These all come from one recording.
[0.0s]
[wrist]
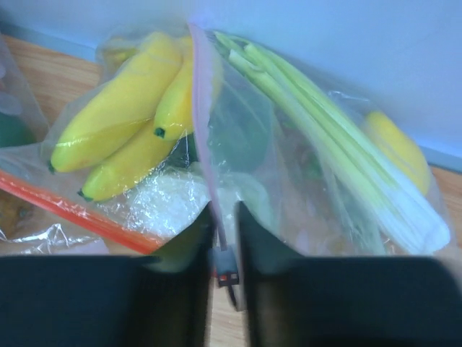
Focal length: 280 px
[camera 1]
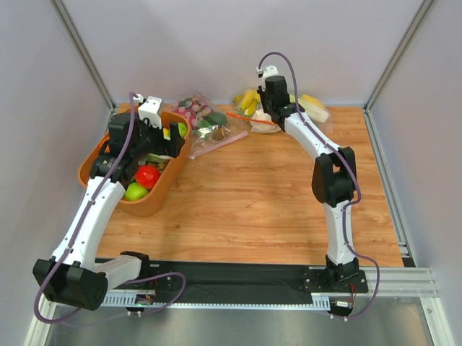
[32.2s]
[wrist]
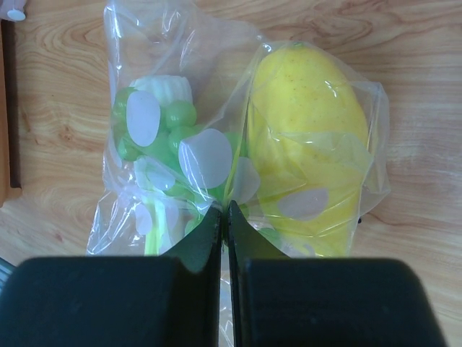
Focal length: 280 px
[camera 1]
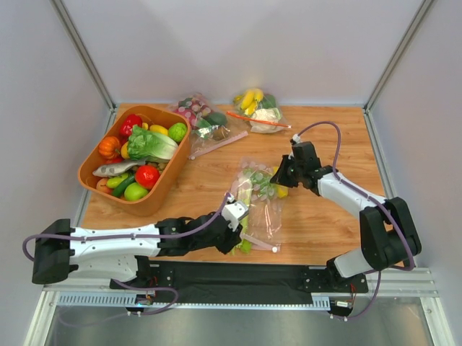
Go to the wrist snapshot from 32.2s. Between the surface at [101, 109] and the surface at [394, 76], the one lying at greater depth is the surface at [101, 109].
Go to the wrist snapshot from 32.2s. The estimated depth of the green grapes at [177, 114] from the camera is 6.9 inches.
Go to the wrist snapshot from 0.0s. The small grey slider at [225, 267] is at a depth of 4.3 inches.
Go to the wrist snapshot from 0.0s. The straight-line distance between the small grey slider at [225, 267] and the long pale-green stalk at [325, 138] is 8.0 inches.
